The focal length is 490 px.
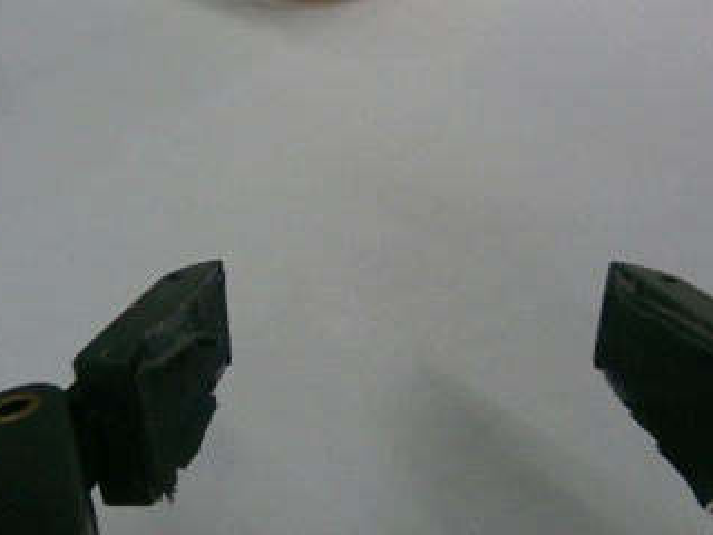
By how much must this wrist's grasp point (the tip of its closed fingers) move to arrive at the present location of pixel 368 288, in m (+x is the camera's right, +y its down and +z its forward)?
(-0.007, 0.001, 0.052)

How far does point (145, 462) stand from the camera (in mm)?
68

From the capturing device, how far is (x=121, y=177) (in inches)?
8.02

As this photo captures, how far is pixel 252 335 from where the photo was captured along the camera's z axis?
0.158 meters

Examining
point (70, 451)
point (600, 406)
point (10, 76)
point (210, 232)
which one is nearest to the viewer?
point (70, 451)

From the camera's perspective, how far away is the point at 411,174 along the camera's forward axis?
0.191 metres

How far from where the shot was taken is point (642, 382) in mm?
81

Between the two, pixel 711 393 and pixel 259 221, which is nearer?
pixel 711 393

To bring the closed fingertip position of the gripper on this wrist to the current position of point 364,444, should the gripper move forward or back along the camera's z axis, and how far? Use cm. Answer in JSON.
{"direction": "forward", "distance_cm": 2.4}

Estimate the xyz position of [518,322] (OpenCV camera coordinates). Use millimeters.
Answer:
(51, 17, 152)

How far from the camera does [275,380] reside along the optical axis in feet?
0.488

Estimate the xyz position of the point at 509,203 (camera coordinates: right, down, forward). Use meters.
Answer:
(0.057, -0.024, 0.179)

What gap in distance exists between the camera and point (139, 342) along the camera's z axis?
70 millimetres

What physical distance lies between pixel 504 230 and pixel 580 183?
0.126 ft

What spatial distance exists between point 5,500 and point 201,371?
0.116ft

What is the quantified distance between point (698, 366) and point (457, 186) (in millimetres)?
126

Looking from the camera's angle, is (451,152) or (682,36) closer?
(451,152)

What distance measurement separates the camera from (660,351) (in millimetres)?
76

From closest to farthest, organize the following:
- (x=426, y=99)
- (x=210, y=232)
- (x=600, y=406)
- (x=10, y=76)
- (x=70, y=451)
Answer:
(x=70, y=451), (x=600, y=406), (x=210, y=232), (x=426, y=99), (x=10, y=76)

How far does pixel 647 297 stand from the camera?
0.081 metres

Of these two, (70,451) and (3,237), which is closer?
(70,451)

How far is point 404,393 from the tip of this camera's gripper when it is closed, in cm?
4.4

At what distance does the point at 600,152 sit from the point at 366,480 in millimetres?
152

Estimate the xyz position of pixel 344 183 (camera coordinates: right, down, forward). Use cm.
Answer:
(-0.5, -3.3, 19.1)

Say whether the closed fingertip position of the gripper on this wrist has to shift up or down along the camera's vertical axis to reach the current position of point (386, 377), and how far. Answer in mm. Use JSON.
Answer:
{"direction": "down", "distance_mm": 27}

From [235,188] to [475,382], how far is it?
0.389 ft

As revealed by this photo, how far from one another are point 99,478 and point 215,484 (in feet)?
0.232
